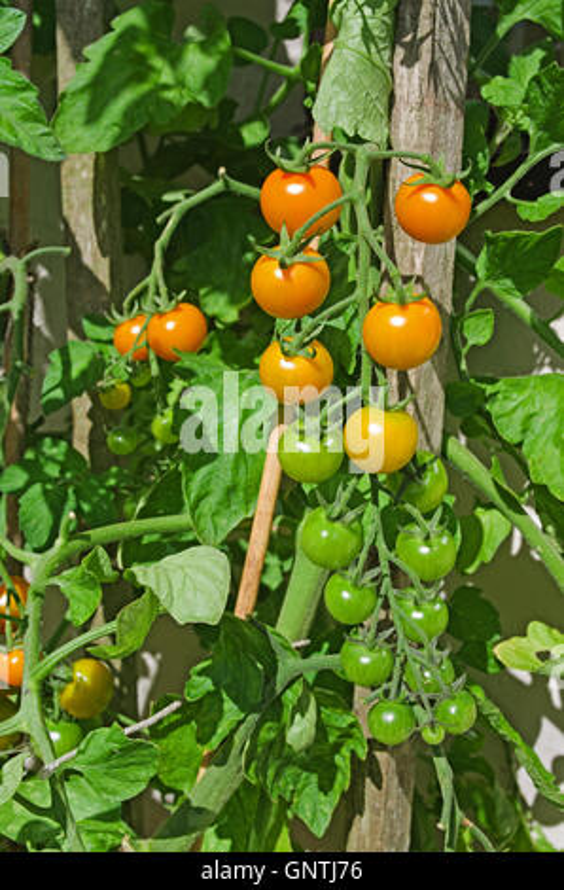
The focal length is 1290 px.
Query: Based on this photo, what's the distance between the ripening tomato seen at (299, 199) and the green unripe tomato seen at (309, 455)? (in cm)
Result: about 9.2 cm
Query: Which is nearer in depth, the green unripe tomato seen at (309, 455) or the spot at pixel (193, 264)?
Result: the green unripe tomato seen at (309, 455)
Query: Checking: how far is the spot at pixel (245, 447) from the spot at pixel (260, 436)? (in cm)
Result: about 0.8 cm
Query: If I'm looking through this camera, how far away is the ripening tomato seen at (299, 199)? (in cm)
Result: about 46.7 cm
Query: Checking: how far is the spot at pixel (245, 447) from my camera right now? (in cm)
Result: about 52.5 cm
Query: What depth does the camera see the spot at pixel (409, 57) at? (in cm)
Result: about 51.2 cm
Query: Need depth of the spot at pixel (260, 436) from the camera. (in cm)
Result: about 52.8 cm
